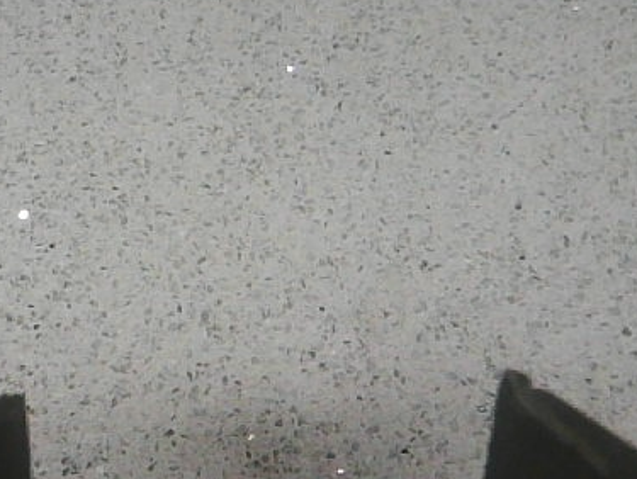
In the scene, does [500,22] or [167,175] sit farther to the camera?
[500,22]

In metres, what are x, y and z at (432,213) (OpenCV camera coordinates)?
(0.040, -0.009, 0.300)

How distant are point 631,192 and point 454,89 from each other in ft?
0.239

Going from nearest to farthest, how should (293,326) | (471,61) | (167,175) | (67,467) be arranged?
(67,467)
(293,326)
(167,175)
(471,61)

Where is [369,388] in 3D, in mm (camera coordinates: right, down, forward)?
(17, 49, 274)

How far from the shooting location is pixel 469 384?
0.276 m

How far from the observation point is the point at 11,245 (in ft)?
0.953

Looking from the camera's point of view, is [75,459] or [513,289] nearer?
[75,459]

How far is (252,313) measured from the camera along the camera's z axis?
0.930 feet

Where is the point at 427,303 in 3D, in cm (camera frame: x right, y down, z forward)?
(3.7, 2.2, 28.7)

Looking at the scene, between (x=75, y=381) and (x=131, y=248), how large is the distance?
0.050 metres

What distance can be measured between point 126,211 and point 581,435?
0.740 ft

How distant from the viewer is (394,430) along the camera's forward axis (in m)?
0.269

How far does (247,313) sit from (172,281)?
0.029m

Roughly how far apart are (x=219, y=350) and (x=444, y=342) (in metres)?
0.075

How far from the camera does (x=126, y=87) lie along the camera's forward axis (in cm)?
31.8

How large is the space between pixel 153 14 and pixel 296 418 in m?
0.172

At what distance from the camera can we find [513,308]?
0.287 meters

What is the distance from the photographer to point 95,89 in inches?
12.50

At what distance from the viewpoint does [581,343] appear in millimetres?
283

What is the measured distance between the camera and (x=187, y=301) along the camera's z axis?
0.284 metres

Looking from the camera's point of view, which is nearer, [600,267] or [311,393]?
[311,393]

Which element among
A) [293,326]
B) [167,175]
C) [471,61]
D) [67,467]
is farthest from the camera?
[471,61]
